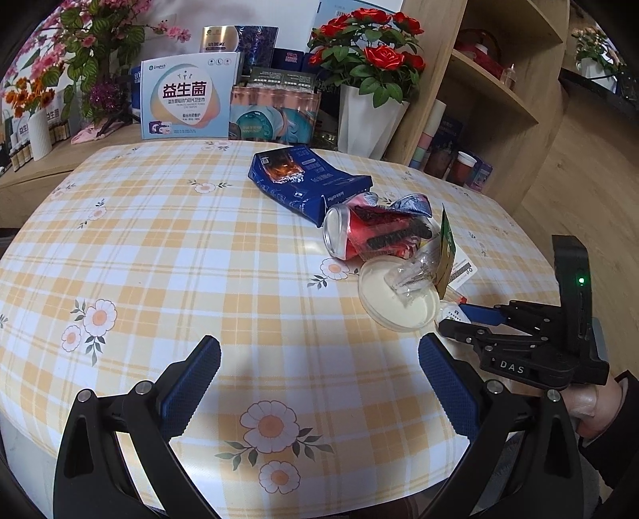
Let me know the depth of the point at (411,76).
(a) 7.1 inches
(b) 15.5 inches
(b)
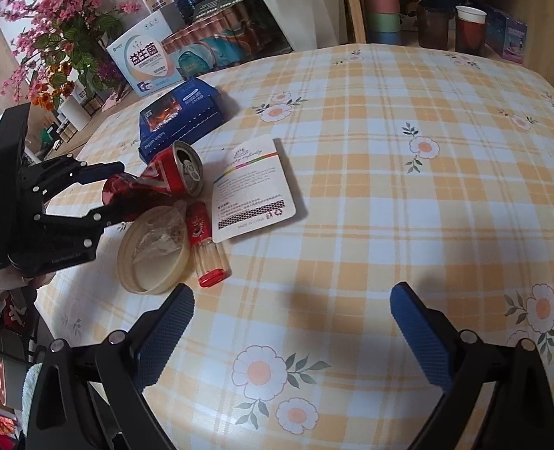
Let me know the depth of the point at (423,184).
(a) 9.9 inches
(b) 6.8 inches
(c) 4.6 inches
(b)
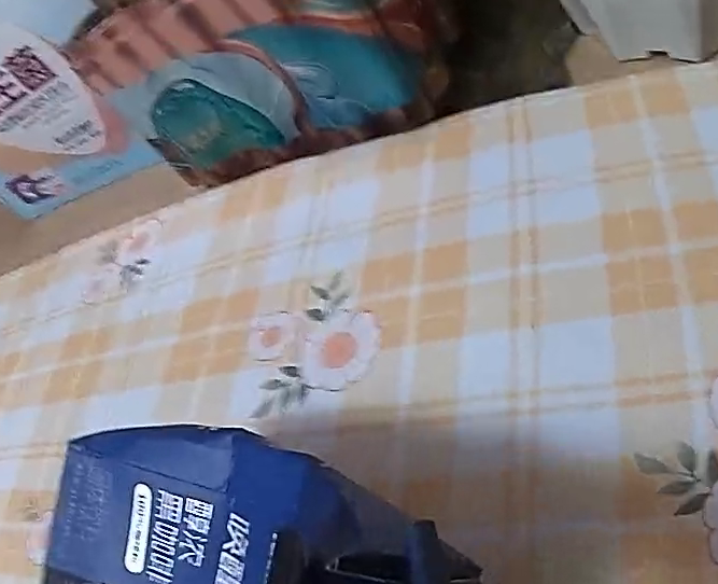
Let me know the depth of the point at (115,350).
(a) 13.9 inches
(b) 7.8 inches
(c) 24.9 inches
(a)
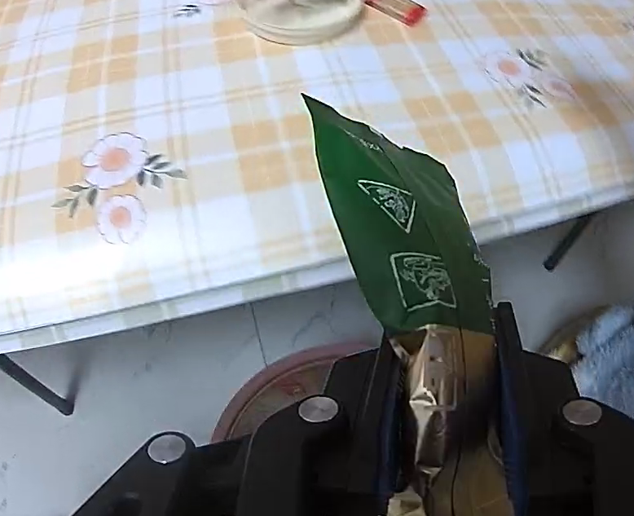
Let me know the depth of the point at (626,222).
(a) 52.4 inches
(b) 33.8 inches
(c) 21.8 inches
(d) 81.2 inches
(b)
